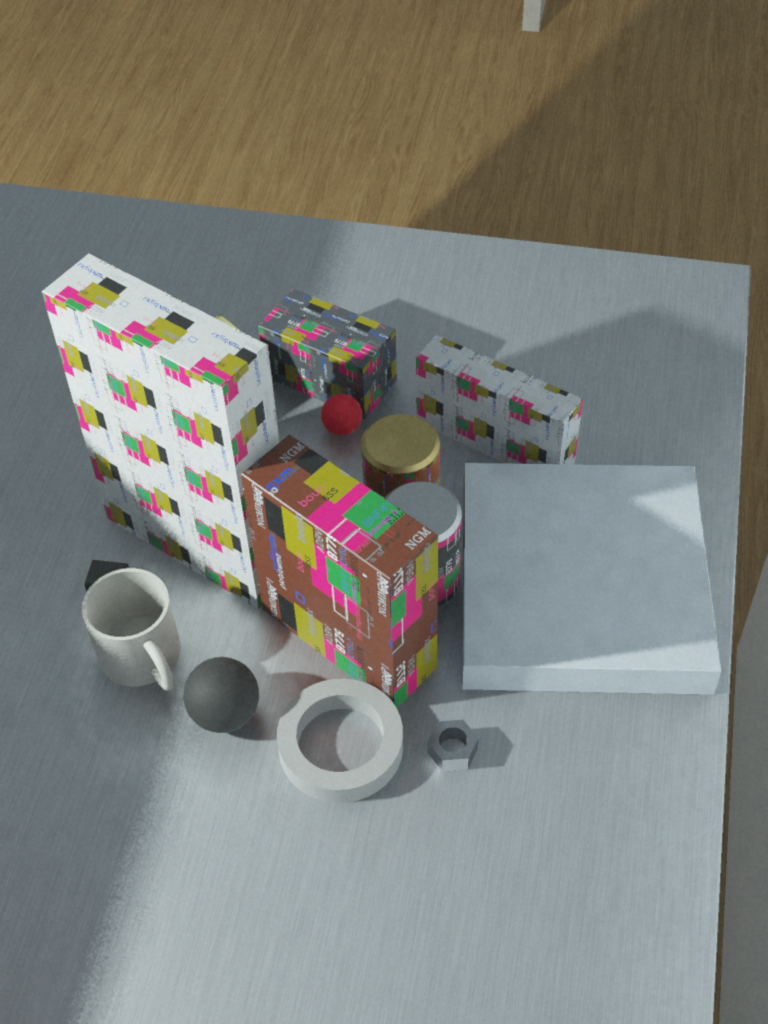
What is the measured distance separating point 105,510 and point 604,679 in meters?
0.52

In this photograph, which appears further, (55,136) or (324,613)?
(55,136)

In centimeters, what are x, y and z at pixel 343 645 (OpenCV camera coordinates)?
(-3.6, 11.9, 124.6)

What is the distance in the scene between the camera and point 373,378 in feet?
4.76

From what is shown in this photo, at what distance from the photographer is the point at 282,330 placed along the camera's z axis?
1452 millimetres

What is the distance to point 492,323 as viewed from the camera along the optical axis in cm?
156.1

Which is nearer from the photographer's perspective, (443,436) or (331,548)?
(331,548)

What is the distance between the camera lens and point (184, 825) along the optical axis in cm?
119.3

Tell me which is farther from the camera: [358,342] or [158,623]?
[358,342]

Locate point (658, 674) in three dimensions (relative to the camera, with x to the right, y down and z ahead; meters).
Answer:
(0.242, 0.143, 1.236)

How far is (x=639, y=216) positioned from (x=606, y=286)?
1.36 m

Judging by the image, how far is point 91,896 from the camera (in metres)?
1.16

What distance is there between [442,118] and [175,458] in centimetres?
207.6

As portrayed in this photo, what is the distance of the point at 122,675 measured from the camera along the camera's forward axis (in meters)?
1.27

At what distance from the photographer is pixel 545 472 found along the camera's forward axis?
54.04 inches

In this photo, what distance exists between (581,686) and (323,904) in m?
0.30

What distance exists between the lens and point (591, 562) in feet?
4.28

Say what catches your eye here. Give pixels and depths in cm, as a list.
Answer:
- box (329, 350): 143.2 cm
